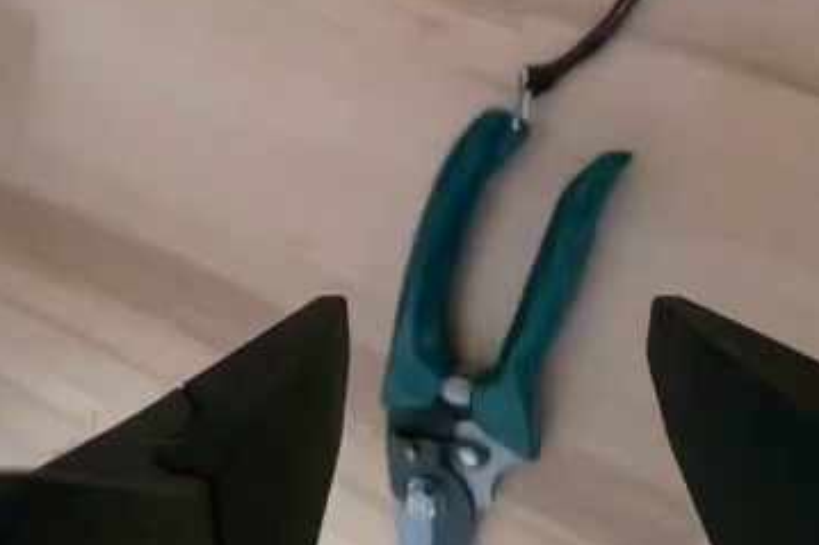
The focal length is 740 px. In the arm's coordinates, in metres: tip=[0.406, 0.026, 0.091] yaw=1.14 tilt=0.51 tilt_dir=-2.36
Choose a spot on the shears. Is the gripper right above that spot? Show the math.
Shears: at (505, 407)
Where the gripper would land: (647, 221)
Gap right in the picture ≈ -0.034 m
Gap up in the picture ≈ -0.053 m
Picture right, in the arm's axes = (cos(yaw), sin(yaw)) = (cos(1.14), sin(1.14)) = (0.418, 0.909)
Picture up, in the arm's axes = (-sin(yaw), cos(yaw)) = (-0.909, 0.418)
Move = gap right * picture right + gap up * picture up = -0.034 * (0.418, 0.909) + (-0.053) * (-0.909, 0.418) = (0.034, -0.053) m
Target = tip + move = (0.406, 0.026) + (0.034, -0.053) = (0.440, -0.027) m
Length of the move = sqrt(0.034^2 + (-0.053)^2) = 0.063 m
Lined up (within 0.02 m)? 0.063 >= 0.02, so no
